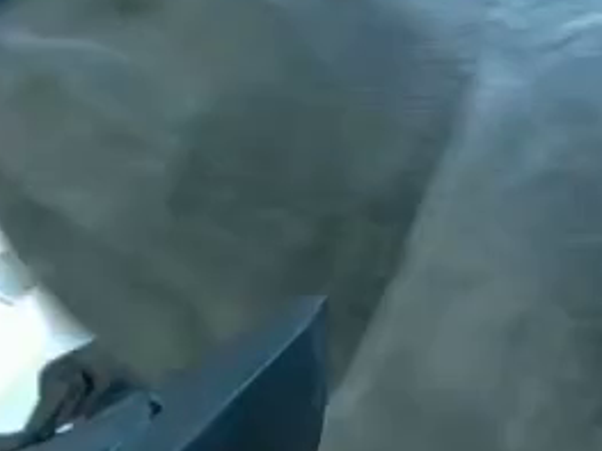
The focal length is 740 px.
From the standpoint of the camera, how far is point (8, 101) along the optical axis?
7.44 inches

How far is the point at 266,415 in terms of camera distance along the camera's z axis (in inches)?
3.25

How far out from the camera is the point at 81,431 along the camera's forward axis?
2.80 inches

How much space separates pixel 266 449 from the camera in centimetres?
8.3

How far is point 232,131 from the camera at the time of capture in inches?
6.53
